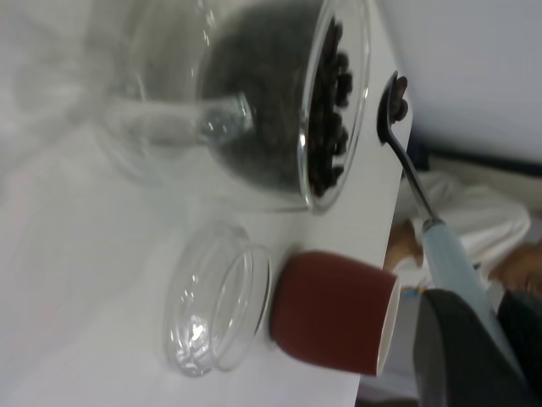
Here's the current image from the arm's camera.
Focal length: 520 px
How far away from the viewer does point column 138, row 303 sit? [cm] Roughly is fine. 24 centimeters.
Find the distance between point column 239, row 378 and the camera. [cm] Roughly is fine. 37 centimeters.
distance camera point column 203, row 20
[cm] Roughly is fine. 24 centimeters.
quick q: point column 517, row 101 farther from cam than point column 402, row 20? Yes.
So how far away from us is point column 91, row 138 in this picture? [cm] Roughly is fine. 19 centimeters.
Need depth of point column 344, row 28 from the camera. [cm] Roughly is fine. 21 centimeters.
